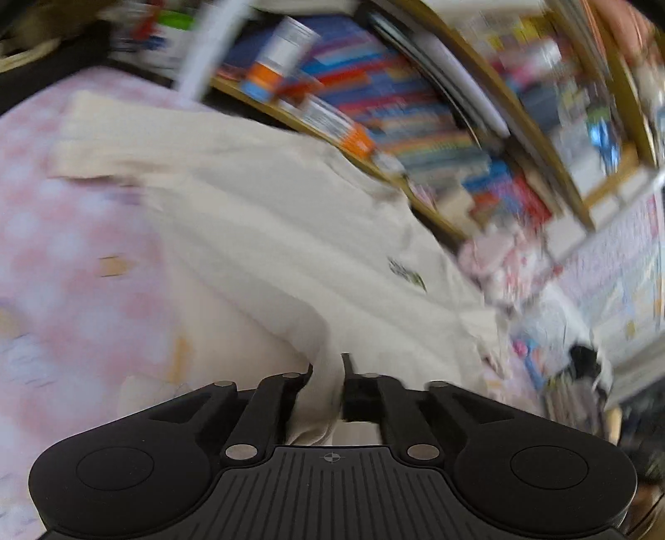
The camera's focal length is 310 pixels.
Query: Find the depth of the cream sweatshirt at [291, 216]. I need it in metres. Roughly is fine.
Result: ~0.35 metres
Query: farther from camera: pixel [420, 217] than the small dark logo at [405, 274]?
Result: Yes
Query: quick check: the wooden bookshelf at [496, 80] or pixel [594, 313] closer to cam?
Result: The wooden bookshelf at [496, 80]
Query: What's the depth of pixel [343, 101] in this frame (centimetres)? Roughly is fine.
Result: ~49 centimetres
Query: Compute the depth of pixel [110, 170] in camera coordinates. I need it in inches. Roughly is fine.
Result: ~9 inches
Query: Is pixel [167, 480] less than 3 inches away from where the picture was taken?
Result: Yes
